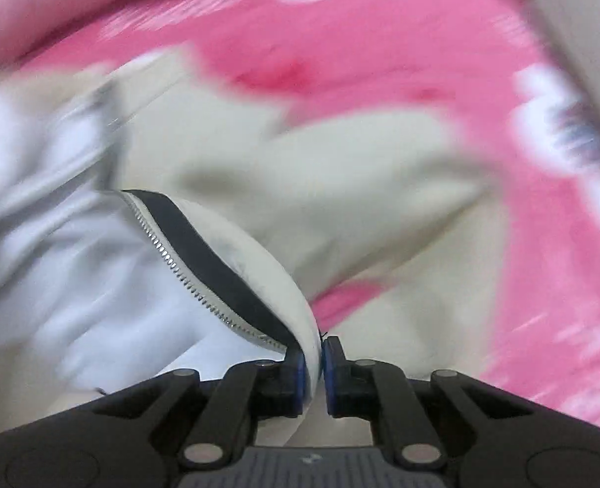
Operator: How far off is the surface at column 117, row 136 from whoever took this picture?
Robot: 298 mm
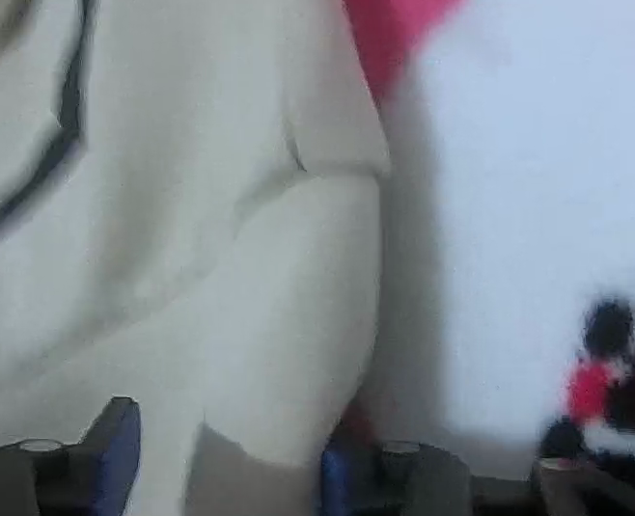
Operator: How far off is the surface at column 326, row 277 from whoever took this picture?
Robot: 128 mm
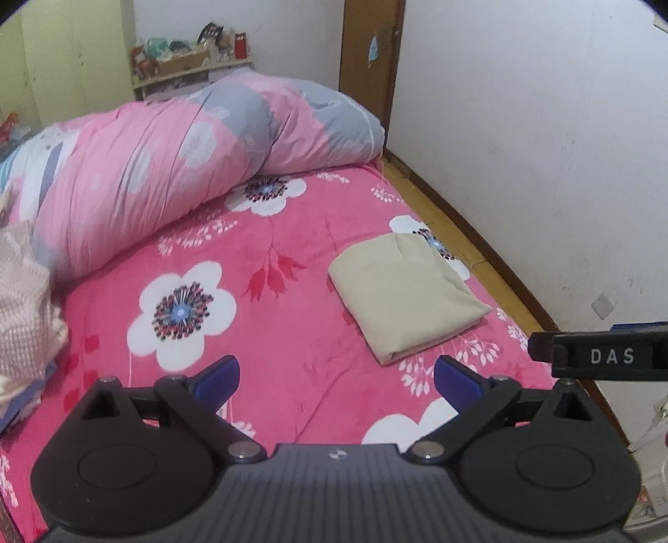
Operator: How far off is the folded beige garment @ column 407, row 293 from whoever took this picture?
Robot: 545 mm
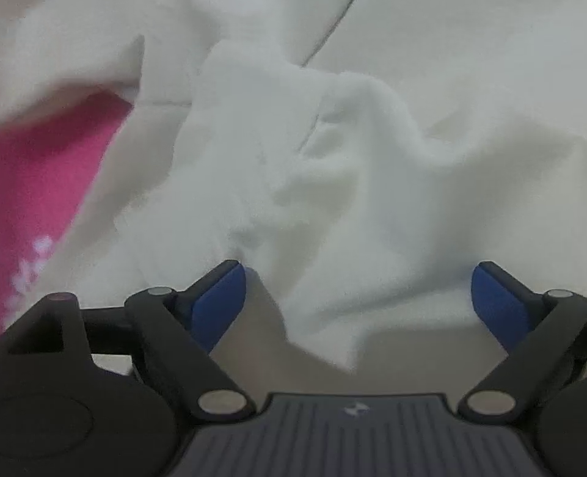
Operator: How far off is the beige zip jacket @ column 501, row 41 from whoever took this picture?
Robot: 147 mm
